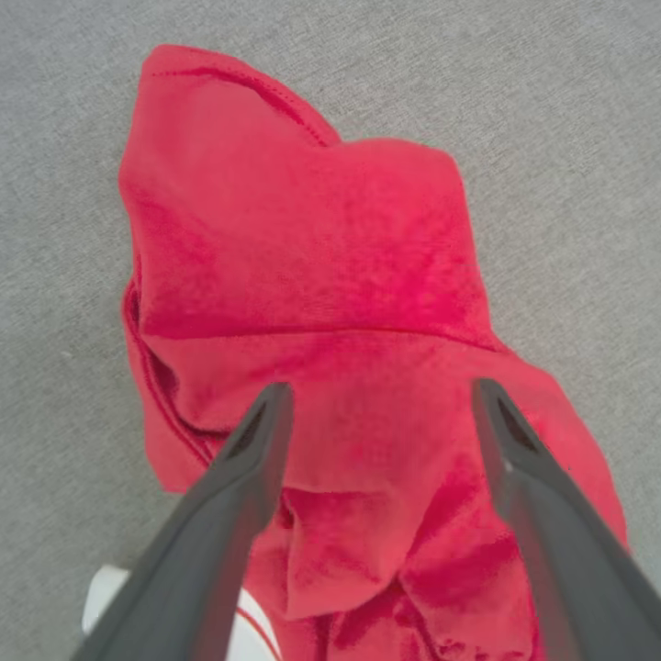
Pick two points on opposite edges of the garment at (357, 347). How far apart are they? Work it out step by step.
Physical span: about 14.4 cm
Edge pixels: (147, 455), (482, 284)
Span in the image = sqrt((482 - 147)^2 + (455 - 284)^2) = 376 px
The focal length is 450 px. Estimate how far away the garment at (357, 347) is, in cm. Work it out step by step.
Depth = focal length * physical span / span in the image = 450 * 14.4 / 376 = 17.2 cm
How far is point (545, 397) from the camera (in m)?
0.178
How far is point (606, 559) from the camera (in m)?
0.060
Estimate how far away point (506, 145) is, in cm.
20.5
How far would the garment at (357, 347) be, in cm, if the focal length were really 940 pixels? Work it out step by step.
Depth = focal length * physical span / span in the image = 940 * 14.4 / 376 = 36.0 cm
